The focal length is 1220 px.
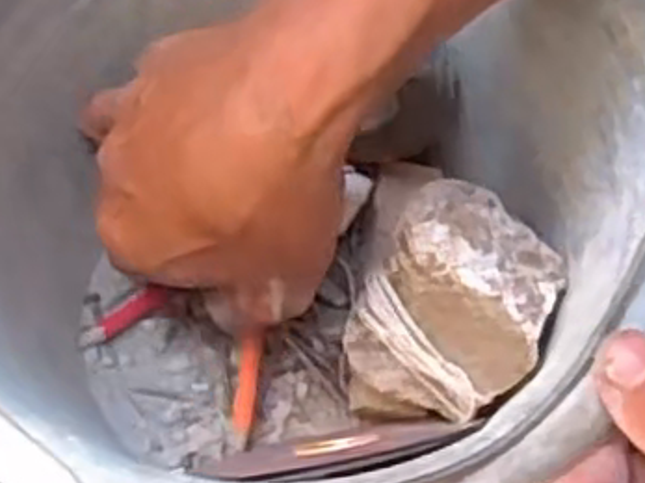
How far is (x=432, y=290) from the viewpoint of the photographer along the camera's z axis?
401mm

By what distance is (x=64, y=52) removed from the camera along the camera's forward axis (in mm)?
455

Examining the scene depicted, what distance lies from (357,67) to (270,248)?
6.9 cm

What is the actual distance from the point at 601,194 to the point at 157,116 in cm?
14.8

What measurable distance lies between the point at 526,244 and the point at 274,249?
0.092 meters

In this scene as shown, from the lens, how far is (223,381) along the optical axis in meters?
0.485

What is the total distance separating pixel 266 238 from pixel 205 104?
0.045 meters

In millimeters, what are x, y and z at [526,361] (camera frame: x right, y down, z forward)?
(65, 39, 395)

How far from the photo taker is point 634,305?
342mm

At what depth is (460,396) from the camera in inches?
16.37

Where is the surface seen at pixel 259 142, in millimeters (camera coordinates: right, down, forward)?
(-18, -28, 353)

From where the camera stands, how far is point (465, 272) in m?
0.396

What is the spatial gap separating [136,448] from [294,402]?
6.5 centimetres

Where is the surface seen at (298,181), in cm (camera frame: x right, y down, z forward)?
(-0.7, -1.8, 35.9)

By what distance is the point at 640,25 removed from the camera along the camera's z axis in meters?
0.388

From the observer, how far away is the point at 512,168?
1.526 ft

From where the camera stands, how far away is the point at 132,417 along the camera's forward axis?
18.65 inches
